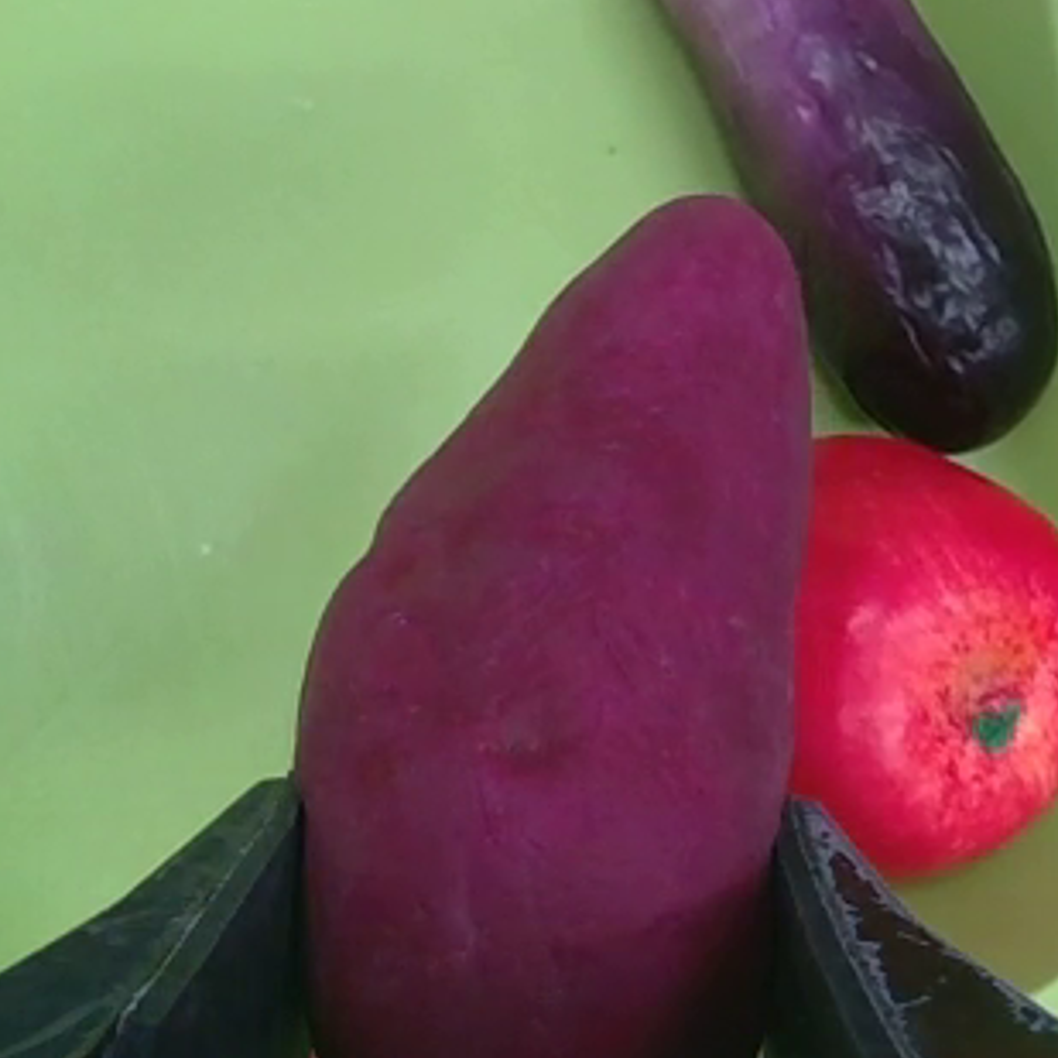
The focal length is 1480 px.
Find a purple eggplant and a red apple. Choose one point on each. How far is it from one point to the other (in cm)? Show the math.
Purple eggplant: at (878, 176), depth ≈ 25.7 cm
Red apple: at (950, 652), depth ≈ 22.5 cm
Gap in the image plane ≈ 8.1 cm
Depth gap = 25.7 - 22.5 = 3.2 cm
Total distance = √(gap in the image plane² + depth gap²) = √(8.1² + 3.2²) = 8.7 cm
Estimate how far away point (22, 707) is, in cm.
24.9
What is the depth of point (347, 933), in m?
0.12
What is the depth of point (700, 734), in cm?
12.5
